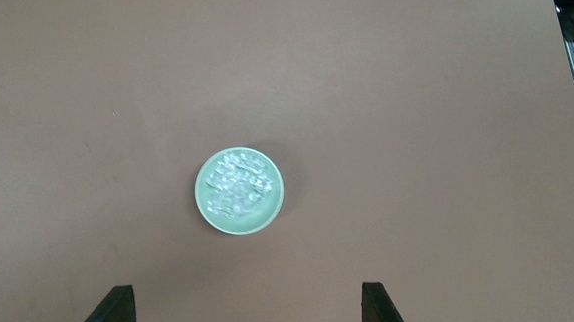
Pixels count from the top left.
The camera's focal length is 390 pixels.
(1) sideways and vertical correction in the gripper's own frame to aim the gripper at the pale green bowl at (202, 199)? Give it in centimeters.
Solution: 9.7 cm left; 6.6 cm down
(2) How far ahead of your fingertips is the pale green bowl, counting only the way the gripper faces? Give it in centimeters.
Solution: 43.0 cm
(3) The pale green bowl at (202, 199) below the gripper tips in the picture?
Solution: no
